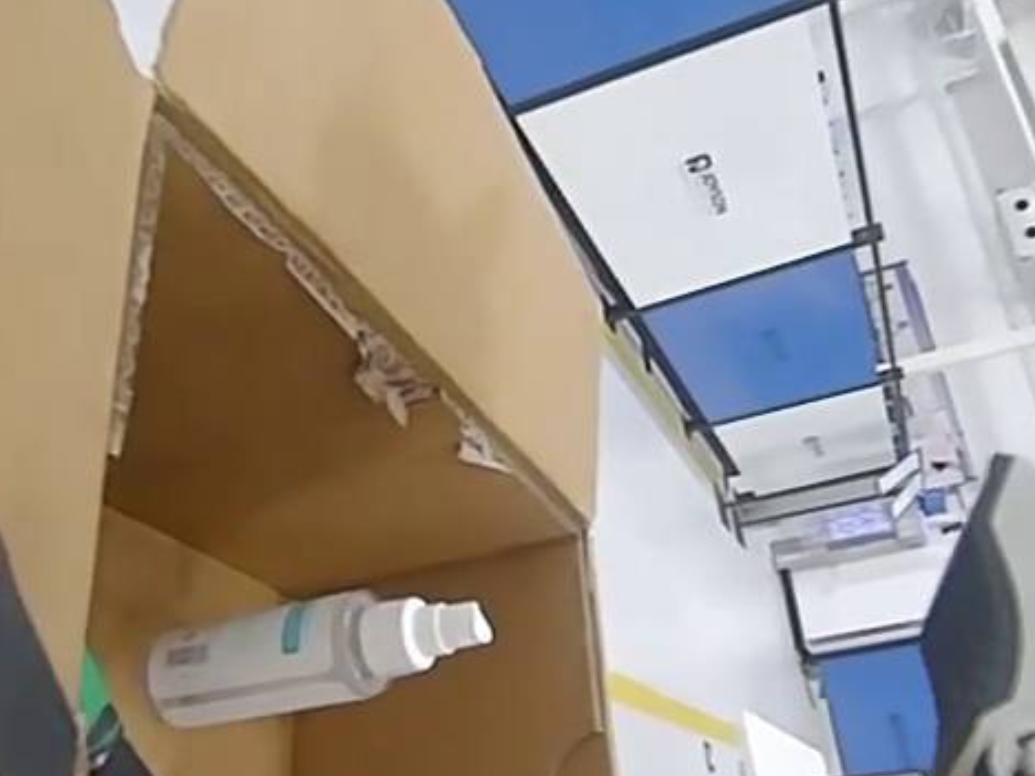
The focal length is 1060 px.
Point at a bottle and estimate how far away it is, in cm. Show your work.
Position in the image: (286, 662)
Endpoints: (308, 601), (329, 707)
Size in pixels = sqrt((329 - 308)**2 + (707 - 601)**2) = 108 px
Real size ~ 4.0 cm
Depth = focal length * real size / size in pixels = 1060 * 4.0 / 108 = 39.3 cm
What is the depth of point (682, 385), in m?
5.194
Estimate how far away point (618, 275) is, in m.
4.241
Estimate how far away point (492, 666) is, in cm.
46.6
